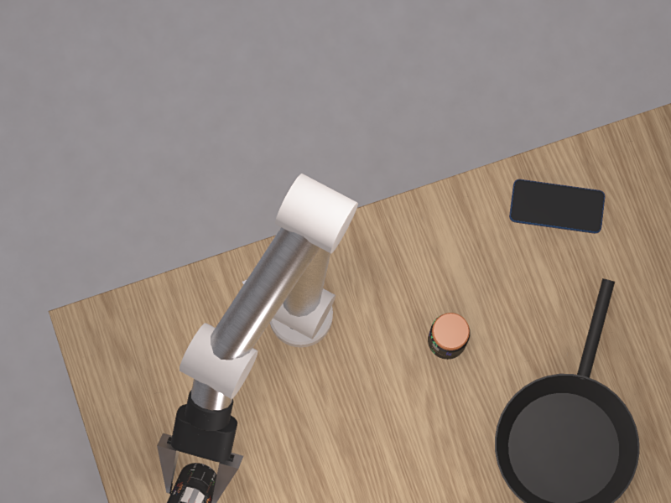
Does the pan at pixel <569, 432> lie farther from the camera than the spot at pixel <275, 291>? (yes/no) Yes
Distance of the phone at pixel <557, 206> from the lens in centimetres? ~294cm
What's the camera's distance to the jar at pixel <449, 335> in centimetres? ~280cm
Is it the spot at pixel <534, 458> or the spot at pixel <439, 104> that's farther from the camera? The spot at pixel <439, 104>
